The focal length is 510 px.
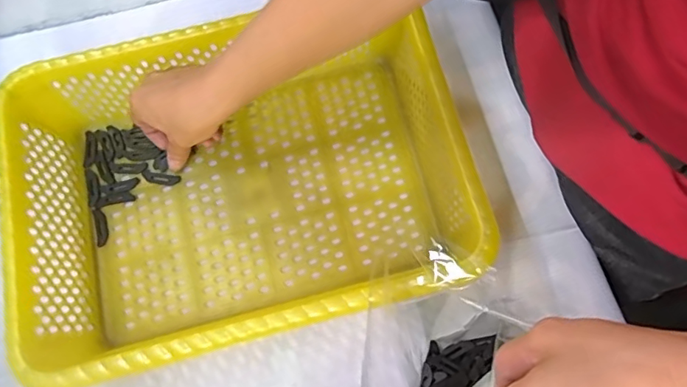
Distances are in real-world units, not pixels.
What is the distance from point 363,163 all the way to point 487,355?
0.20 m

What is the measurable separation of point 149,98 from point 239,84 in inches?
3.39

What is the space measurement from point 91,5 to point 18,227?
0.26 metres

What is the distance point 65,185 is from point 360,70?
0.29 m

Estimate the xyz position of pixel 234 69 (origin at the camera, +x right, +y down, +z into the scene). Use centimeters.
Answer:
(-7.8, -9.0, 36.8)

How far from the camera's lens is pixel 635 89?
0.30 m

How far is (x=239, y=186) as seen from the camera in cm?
47.8

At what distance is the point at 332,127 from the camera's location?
485mm

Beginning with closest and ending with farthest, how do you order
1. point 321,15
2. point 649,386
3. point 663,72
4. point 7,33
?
point 649,386
point 663,72
point 321,15
point 7,33

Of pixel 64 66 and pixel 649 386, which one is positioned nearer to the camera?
pixel 649 386

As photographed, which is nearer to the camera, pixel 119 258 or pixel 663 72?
pixel 663 72

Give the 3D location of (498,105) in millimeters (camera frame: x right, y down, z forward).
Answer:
(150, -85, 480)

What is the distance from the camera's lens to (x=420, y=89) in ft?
1.41

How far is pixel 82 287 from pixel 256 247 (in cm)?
14.8

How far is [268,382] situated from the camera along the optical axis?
0.44 metres

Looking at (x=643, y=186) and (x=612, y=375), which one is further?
(x=643, y=186)

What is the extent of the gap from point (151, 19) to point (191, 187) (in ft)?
0.66

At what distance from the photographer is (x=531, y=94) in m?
0.41

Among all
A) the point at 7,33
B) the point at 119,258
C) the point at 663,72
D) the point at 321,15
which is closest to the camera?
the point at 663,72

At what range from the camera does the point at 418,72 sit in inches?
16.78

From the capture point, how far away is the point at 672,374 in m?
0.19

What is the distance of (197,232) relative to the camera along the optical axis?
1.537ft

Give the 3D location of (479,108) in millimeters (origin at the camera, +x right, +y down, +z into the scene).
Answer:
(132, -82, 481)
